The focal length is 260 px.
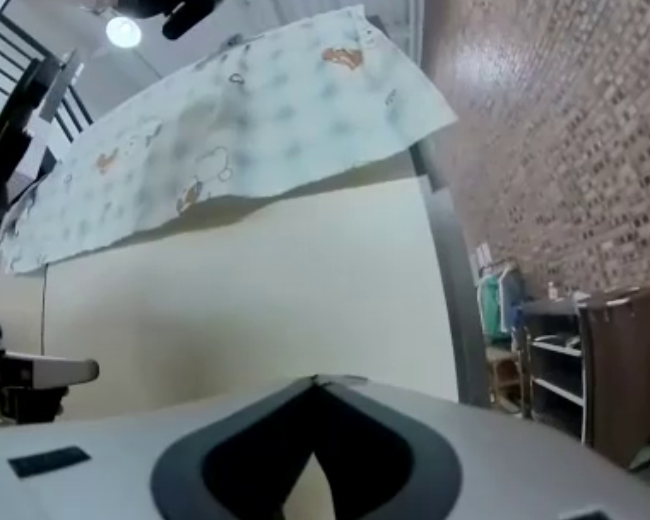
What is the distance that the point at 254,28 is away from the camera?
8.891 feet

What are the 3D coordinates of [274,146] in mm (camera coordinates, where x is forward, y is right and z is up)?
(336, -70, 159)

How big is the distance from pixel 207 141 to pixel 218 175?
7.7 cm

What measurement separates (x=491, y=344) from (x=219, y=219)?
8.293ft

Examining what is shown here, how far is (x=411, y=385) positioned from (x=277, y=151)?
13.05 inches

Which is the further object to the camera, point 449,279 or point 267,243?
point 267,243

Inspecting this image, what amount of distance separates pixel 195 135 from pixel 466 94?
121.83 inches

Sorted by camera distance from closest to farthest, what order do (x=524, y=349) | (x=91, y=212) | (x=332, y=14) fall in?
(x=332, y=14) → (x=91, y=212) → (x=524, y=349)

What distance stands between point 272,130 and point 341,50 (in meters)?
0.175

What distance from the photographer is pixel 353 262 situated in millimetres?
292

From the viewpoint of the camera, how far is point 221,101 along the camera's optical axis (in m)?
0.370

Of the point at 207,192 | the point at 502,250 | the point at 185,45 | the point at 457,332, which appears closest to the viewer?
the point at 457,332

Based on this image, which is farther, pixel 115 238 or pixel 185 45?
pixel 185 45

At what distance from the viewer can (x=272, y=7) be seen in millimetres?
2437

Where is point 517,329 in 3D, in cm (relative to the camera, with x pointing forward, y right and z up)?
(172.3, 148.7, -54.7)

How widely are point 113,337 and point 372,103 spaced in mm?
548

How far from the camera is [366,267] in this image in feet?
0.942

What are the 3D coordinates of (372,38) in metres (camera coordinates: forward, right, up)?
(0.308, 0.073, 0.329)

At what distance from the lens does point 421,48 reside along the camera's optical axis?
2980 millimetres

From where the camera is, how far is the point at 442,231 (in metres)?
0.281

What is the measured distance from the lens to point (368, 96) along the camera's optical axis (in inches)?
12.00

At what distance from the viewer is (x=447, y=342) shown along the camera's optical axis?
0.253 meters

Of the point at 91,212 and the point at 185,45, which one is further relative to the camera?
the point at 185,45
